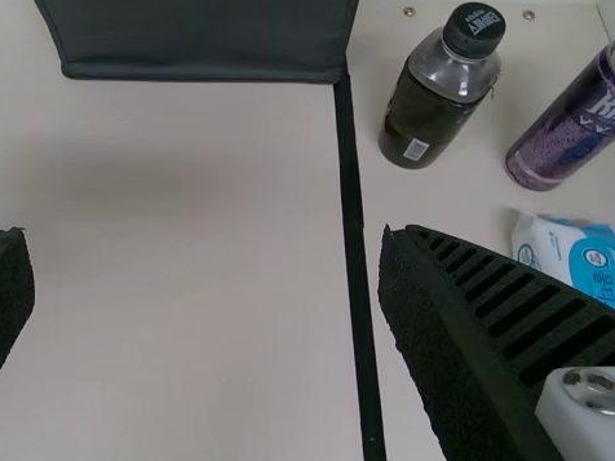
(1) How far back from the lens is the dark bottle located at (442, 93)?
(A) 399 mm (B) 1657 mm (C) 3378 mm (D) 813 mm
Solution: (A)
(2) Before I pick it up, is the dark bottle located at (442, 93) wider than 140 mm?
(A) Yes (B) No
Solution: (B)
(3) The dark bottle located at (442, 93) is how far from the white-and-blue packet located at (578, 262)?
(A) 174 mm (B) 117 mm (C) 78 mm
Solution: (A)
